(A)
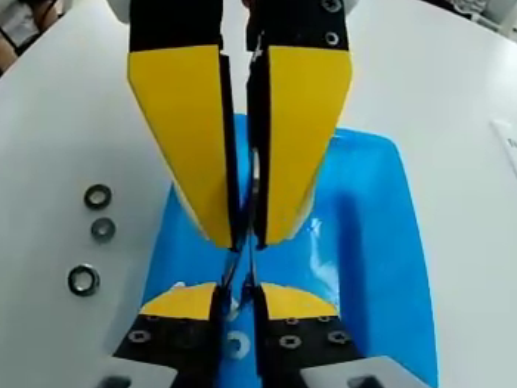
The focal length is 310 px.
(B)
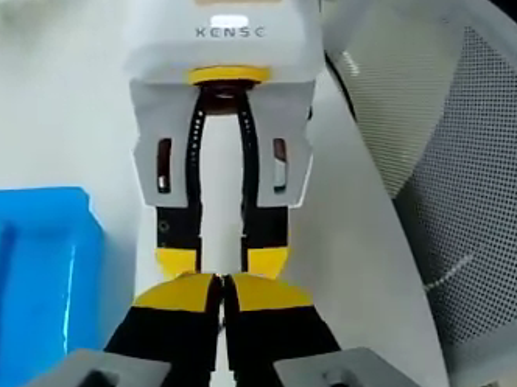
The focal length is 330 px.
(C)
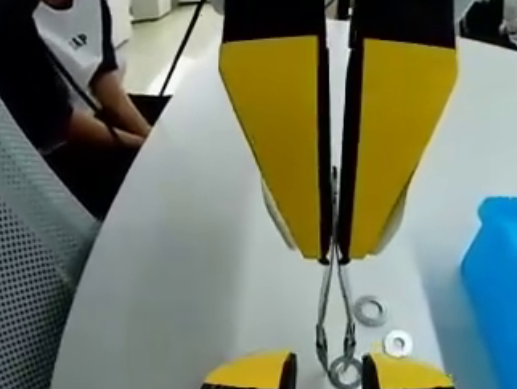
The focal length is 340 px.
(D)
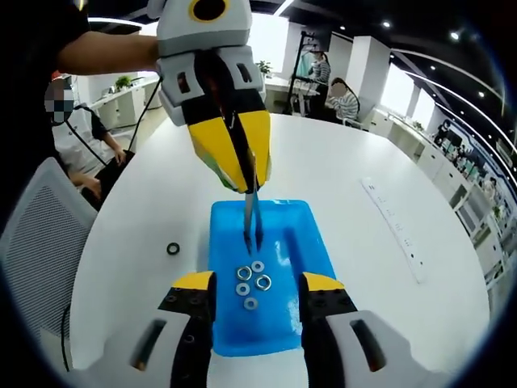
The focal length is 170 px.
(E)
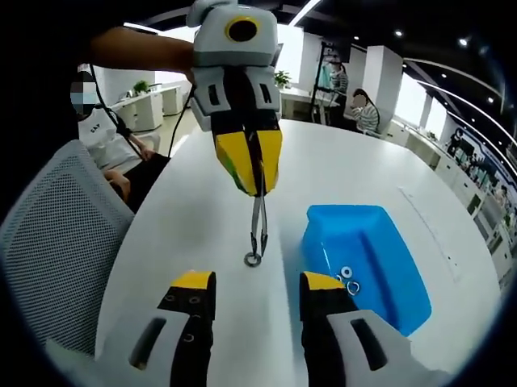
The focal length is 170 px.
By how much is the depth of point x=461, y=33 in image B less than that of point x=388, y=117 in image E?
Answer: 139.2cm
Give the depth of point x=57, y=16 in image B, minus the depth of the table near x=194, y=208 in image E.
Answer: 23.4cm
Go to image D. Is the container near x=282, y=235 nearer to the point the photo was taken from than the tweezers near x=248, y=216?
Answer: no
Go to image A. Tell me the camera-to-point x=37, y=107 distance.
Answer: 21.7cm
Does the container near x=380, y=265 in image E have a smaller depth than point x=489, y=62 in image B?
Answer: yes
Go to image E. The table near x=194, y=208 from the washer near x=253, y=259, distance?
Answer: 11.6cm
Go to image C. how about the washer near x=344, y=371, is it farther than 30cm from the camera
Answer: no
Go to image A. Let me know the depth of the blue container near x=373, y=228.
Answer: 18.0cm
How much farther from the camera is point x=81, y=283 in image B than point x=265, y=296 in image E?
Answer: 4.1cm
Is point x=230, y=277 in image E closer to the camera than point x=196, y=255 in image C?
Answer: yes
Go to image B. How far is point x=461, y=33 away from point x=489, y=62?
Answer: 4.6cm
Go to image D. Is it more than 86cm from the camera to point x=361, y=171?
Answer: no
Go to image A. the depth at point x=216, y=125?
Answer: 6.4cm
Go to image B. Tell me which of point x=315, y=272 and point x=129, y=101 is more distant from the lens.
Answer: point x=129, y=101
